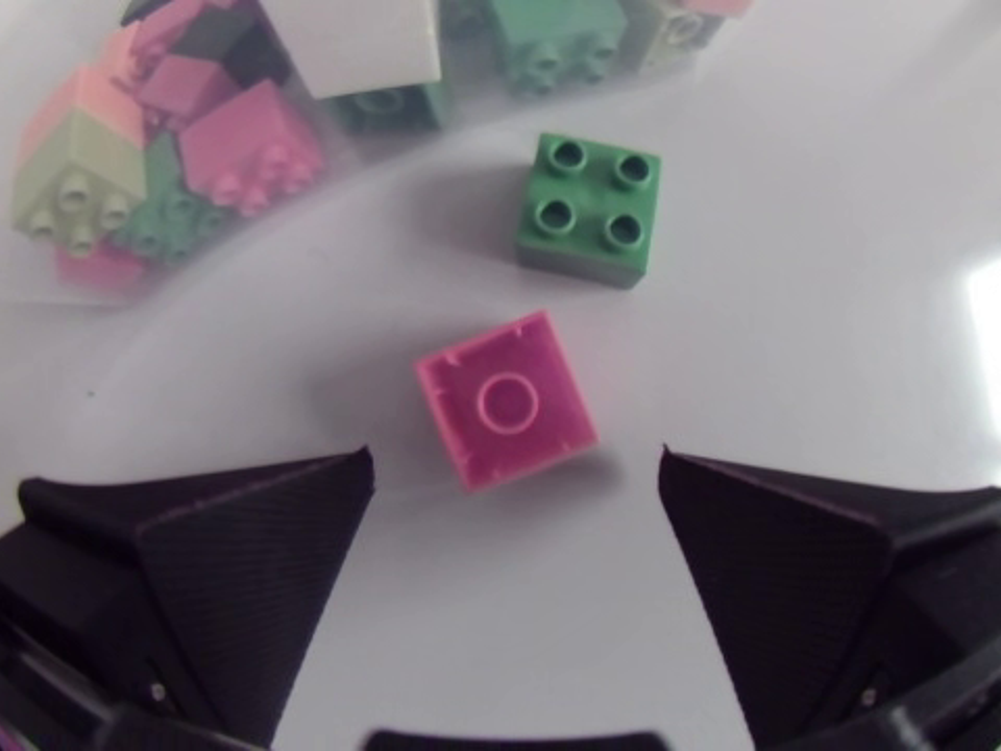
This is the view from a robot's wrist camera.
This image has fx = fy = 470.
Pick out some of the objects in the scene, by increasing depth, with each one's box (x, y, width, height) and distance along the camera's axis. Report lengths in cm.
1. white toy block: [263, 0, 179, 98], 7.3 cm
2. pink toy block: [179, 79, 144, 138], 9.8 cm
3. green toy block: [490, 0, 138, 96], 9.9 cm
4. pink toy block: [136, 54, 104, 77], 10.1 cm
5. green toy block: [169, 8, 123, 82], 10.3 cm
6. green toy block: [621, 0, 103, 71], 10.3 cm
7. green toy block: [113, 131, 121, 132], 10.4 cm
8. pink toy block: [415, 311, 184, 179], 10.5 cm
9. green toy block: [517, 134, 144, 154], 10.6 cm
10. green toy block: [325, 81, 128, 53], 11.3 cm

